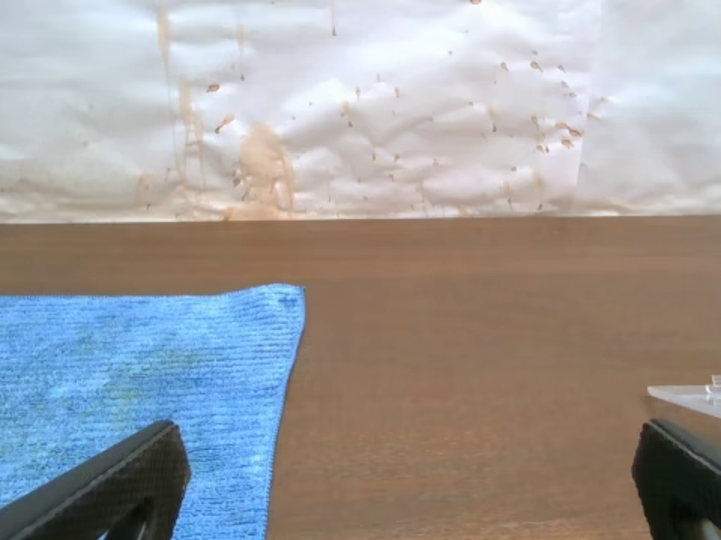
In this image, the depth of point 346,447 is roughly thirty-one centimetres.
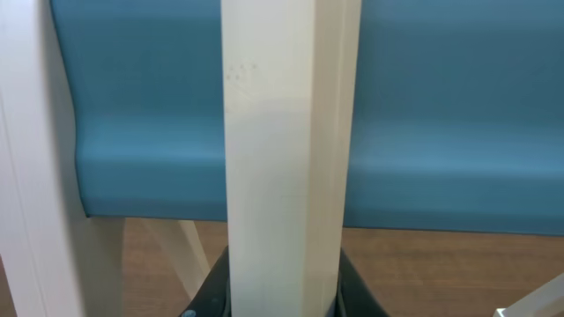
In this image, the depth of point 92,298 is roughly nine centimetres.
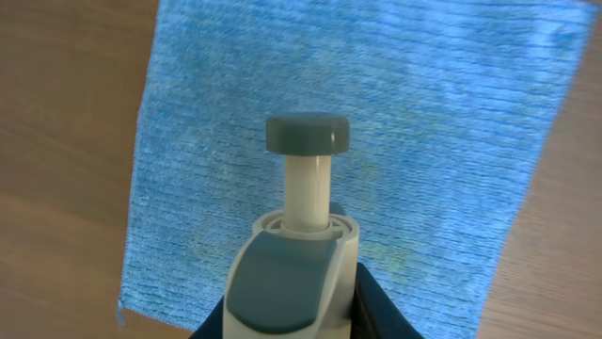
In this image, the depth of point 303,306 is roughly six centimetres.
